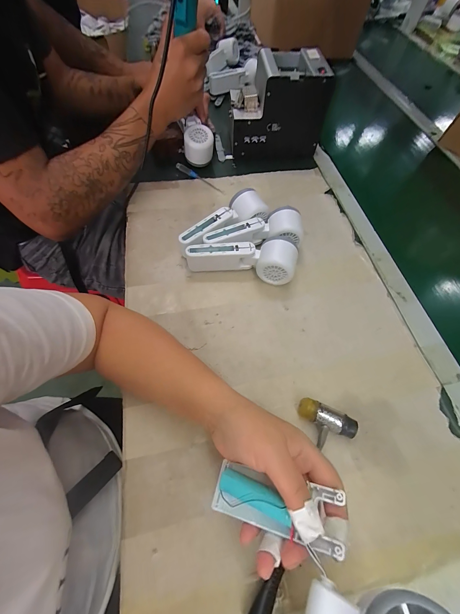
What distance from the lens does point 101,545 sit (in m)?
0.291

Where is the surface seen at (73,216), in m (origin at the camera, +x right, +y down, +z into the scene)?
(-0.240, -0.139, 0.393)

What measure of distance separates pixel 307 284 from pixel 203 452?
28.3 cm

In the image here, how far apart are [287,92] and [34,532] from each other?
65.6 centimetres

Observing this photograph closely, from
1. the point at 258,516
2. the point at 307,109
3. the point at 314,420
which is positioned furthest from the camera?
the point at 307,109

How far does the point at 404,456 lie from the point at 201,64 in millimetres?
612

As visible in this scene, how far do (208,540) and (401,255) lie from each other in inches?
38.12

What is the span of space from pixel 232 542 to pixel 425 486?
219 mm

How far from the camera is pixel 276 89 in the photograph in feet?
1.481

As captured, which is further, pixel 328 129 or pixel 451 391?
pixel 328 129

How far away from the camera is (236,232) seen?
0.404m

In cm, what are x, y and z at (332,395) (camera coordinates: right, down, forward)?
(13.1, 11.4, 32.9)

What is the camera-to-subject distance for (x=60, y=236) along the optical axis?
0.406 meters

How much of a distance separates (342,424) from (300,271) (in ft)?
0.761

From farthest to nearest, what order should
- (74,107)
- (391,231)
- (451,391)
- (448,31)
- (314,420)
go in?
1. (448,31)
2. (391,231)
3. (74,107)
4. (451,391)
5. (314,420)

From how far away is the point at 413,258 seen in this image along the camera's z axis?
87.1cm

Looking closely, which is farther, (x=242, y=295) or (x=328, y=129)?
(x=328, y=129)

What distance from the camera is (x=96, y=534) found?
29.1 centimetres

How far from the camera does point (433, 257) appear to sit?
0.839m

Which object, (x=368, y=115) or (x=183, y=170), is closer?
(x=183, y=170)

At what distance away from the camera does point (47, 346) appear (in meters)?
0.215

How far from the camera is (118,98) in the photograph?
60.1 cm

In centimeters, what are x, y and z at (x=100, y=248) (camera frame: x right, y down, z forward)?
(-31.0, -13.9, 61.2)
